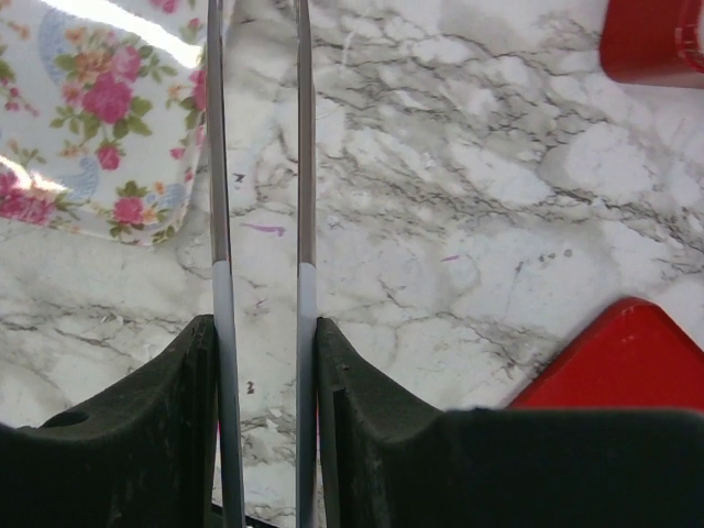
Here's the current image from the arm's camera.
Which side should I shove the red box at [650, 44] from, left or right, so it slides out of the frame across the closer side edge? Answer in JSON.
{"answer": "left"}
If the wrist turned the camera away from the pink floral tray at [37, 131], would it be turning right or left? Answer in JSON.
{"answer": "right"}
